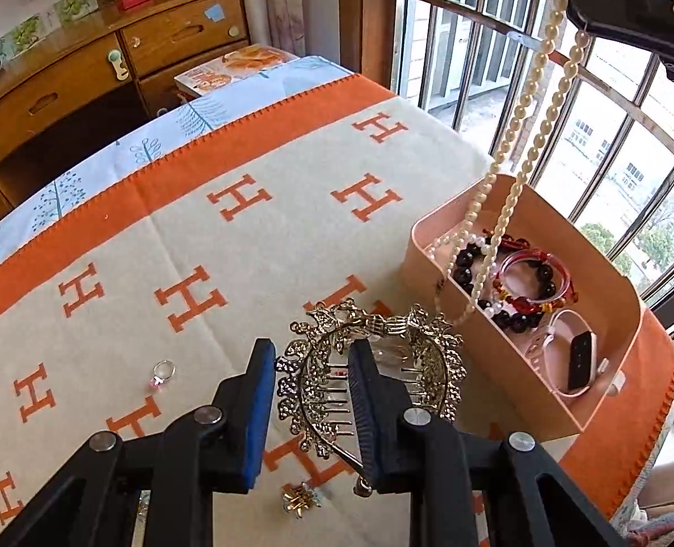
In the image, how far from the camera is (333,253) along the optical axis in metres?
0.274

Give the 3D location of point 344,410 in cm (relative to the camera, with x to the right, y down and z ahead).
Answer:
(0.3, 5.0, 12.2)

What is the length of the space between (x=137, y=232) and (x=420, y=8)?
854 millimetres

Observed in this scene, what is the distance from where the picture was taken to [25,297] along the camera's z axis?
0.805 ft

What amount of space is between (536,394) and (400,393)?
0.485ft

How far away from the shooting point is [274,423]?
0.207m

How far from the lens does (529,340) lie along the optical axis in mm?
230

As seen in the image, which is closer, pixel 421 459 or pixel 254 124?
pixel 421 459

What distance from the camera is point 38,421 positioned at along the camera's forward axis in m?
0.187

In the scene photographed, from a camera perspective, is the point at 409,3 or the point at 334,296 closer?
the point at 334,296

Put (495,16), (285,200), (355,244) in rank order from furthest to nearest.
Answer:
1. (495,16)
2. (285,200)
3. (355,244)

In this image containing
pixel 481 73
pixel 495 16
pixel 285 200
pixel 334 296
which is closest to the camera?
pixel 334 296

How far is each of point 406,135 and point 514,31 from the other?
0.408 meters

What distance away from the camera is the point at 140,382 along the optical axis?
0.705ft

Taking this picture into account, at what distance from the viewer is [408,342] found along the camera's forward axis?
0.133m

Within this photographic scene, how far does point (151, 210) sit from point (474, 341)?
302 millimetres

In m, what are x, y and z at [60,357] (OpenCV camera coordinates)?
(-0.229, 0.074, 0.219)

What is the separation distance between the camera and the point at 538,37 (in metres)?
0.445

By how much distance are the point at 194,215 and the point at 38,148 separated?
828mm

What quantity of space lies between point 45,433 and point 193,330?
16.3cm

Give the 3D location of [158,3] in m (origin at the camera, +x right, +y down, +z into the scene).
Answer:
(-0.431, -0.679, 0.590)

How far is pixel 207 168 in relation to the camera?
327mm

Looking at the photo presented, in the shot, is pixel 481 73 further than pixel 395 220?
Yes
